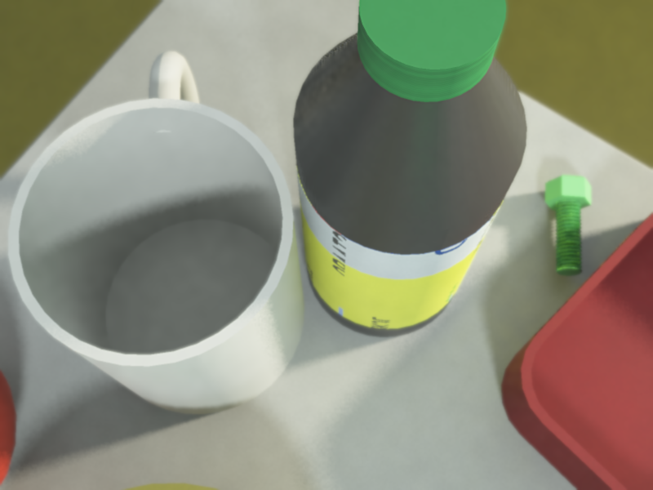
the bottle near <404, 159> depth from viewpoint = 7.4 in
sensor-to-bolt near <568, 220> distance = 12.6 in
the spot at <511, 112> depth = 7.9 in
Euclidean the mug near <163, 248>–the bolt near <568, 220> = 6.3 in
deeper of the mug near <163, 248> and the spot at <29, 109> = the spot at <29, 109>
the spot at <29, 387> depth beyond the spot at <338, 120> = 4.6 in
